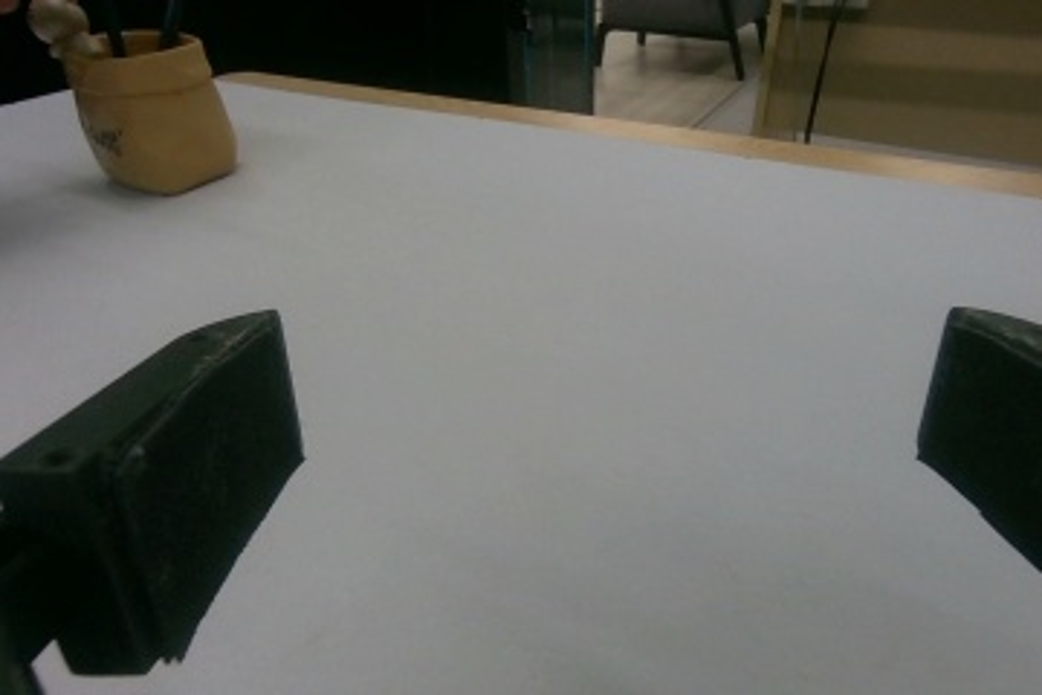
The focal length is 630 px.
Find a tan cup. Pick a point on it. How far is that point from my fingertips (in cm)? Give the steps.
Where the fingertips would meet: at (612, 395), depth ≈ 11.2 cm
Tan cup: at (151, 117), depth ≈ 34.9 cm
Ahead = object depth - fingertip depth = 34.9 - 11.2 = 23.7 cm
Right of the fingertips ≈ -23.9 cm
Down from the fingertips ≈ -13.8 cm
Straight-line distance = sqrt(ahead^2 + right^2 + down^2) = sqrt(23.7^2 + (-23.9)^2 + (-13.8)^2) = 36.4 cm
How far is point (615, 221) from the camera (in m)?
0.334
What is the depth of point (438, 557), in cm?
17.2
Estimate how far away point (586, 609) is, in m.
0.158
